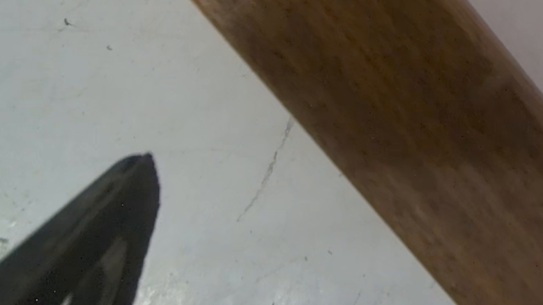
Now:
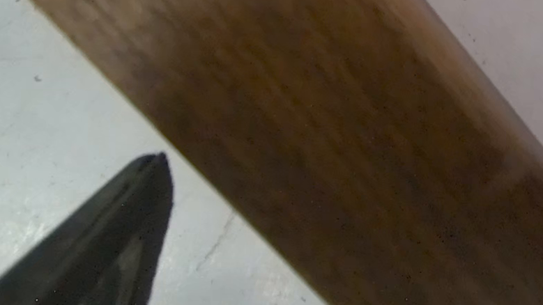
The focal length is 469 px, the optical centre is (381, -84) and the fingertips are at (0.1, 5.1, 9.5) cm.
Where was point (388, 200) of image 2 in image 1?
[404, 98]
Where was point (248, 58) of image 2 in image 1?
out of view
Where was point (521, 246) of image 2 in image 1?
[506, 139]
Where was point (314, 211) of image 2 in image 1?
[347, 107]
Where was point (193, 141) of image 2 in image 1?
[259, 52]
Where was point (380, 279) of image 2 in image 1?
[398, 164]
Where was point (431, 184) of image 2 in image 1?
[437, 85]
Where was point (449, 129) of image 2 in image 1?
[451, 41]
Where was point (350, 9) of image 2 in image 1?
out of view
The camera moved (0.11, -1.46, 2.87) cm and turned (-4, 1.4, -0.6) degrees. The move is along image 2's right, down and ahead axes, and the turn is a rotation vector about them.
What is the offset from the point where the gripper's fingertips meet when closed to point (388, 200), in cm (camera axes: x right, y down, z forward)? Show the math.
In image 1: (404, 98)
Lens distortion: small
Corrected for the turn = (404, 98) rotated by (4, -1.4, 0.6) degrees = (390, 61)
Shift in y = 61 - 200 = -139 px
Pixels from centre = 61 - (-84) = 145 px
Depth = (focal length * move down - pixels from centre * move ahead) / shift = (469 * (-1.46) - 145 * 2.87) / (-139) = (-684.74 - 416.15) / (-139) = -1100.89 / (-139) = 7.9 cm
Right of the camera: about 0.1 cm
Down from the camera: about 4.5 cm
From the fingertips = (right, down, depth) - fingertips = (0.1, 4.5, 7.9) - (0.1, 5.1, 9.5) = (0.0, -0.6, -1.6) cm
Between the fingers? maybe
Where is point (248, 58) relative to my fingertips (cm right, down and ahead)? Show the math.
In image 1: out of view, so can't triangulate
Estimated depth: about 7.6 cm
Right of the camera = (x - centre x) * depth / focal length = (248 - 381) * 7.6 / 469 = -2.2 cm
Down from the camera = (y - centre y) * depth / focal length = (58 - (-84)) * 7.6 / 469 = 2.3 cm
From the fingertips = (right, down, depth) - fingertips = (-2.2, 2.3, 7.6) - (0.1, 5.1, 9.5) = (-2.3, -2.8, -1.9) cm
Between the fingers? no
